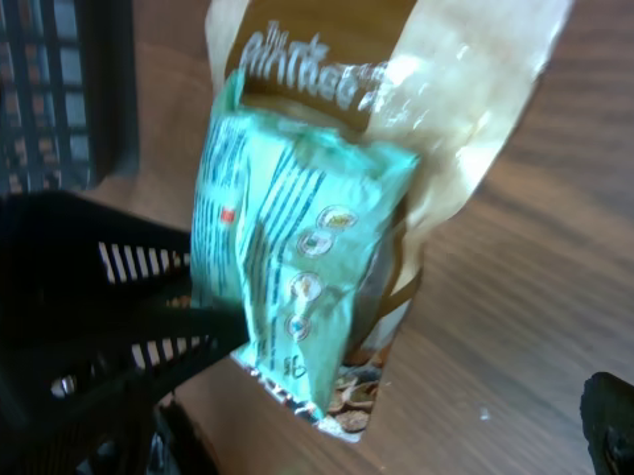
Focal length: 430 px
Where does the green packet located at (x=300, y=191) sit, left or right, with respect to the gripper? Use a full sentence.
Relative to the end effector, the green packet located at (x=300, y=191) falls on the left.
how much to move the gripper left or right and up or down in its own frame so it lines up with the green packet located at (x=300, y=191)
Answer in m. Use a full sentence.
The in-plane displacement from the gripper axis to the green packet located at (x=300, y=191) amounts to 0.02 m left and 0.03 m up.
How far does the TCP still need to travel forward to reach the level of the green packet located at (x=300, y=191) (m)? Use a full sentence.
In the pointing direction, the distance still to close between the jaws and the green packet located at (x=300, y=191) is 0.05 m.
